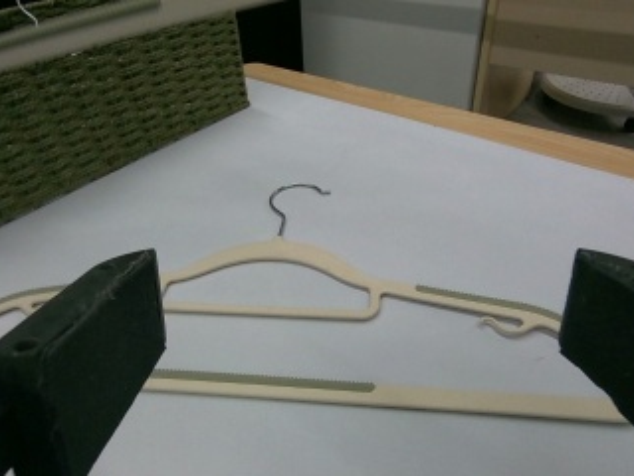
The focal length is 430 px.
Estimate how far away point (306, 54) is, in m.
1.717
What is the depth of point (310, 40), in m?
1.674
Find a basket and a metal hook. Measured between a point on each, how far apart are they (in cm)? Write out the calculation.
Basket: at (24, 133), depth: about 36.1 cm
Metal hook: at (296, 185), depth: about 39.0 cm
Offset in the image plane: about 23.1 cm
Depth offset = 39.0 - 36.1 = 2.9 cm
Total distance = sqrt(offset in the image plane^2 + depth offset^2) = sqrt(23.1^2 + 2.9^2) = 23.3 cm
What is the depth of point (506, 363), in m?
0.236
